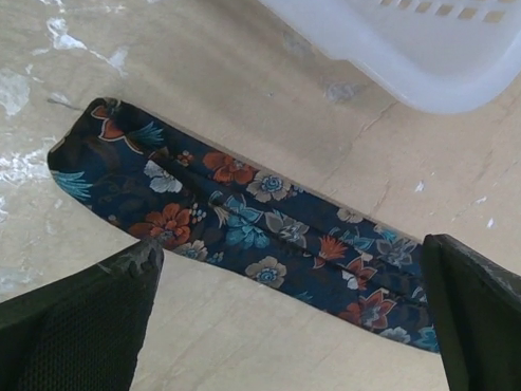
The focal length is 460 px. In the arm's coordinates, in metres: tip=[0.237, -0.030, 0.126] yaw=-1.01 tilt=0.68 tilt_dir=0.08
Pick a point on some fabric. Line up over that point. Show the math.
Fabric: at (169, 189)
Where the gripper would land: (237, 168)
Offset right in the image ≈ -0.037 m
Offset up in the image ≈ 0.001 m
Image right, in the arm's axes = (cos(yaw), sin(yaw)) = (cos(-1.01), sin(-1.01)) = (0.532, -0.847)
Image up, in the arm's axes = (-sin(yaw), cos(yaw)) = (0.847, 0.532)
Move = offset right × image right + offset up × image up = -0.037 × (0.532, -0.847) + 0.001 × (0.847, 0.532) = (-0.019, 0.032) m
Target = tip + move = (0.237, -0.030) + (-0.019, 0.032) = (0.218, 0.002) m
Length of the move = √((-0.019)² + 0.032²) = 0.037 m
Lined up to begin with (within 0.02 m)? 0.037 ≥ 0.02, so no
